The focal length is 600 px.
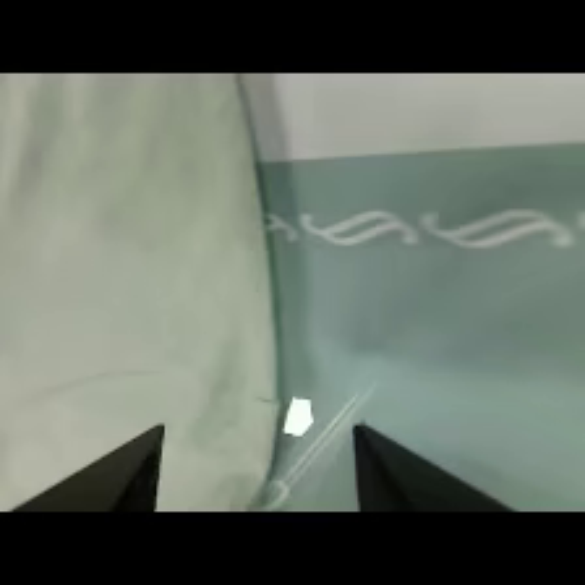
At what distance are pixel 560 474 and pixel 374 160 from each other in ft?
0.342

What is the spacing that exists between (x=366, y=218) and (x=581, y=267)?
57mm

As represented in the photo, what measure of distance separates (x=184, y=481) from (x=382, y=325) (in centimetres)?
13.1

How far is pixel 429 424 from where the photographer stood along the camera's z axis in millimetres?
190

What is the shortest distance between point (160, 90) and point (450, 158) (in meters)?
0.095

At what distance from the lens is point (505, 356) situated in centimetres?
16.8

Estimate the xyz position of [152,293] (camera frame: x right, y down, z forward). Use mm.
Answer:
(-40, -12, 235)

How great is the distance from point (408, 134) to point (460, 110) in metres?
0.014

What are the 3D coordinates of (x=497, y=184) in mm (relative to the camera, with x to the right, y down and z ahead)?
(62, -36, 152)

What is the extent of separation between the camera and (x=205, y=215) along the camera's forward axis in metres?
0.205

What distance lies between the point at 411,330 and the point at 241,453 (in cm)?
9.8

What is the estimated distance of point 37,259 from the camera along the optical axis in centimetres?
26.3

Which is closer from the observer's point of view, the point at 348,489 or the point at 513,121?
the point at 513,121

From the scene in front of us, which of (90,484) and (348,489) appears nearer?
(90,484)

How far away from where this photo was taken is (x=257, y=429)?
236 mm

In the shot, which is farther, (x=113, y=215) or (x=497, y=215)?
(x=113, y=215)

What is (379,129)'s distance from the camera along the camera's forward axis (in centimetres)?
16.2

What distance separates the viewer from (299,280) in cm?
19.7

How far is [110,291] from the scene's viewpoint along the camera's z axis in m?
0.247

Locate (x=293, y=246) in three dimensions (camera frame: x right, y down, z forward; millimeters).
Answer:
(13, -25, 193)

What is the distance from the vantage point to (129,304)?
24.5 centimetres
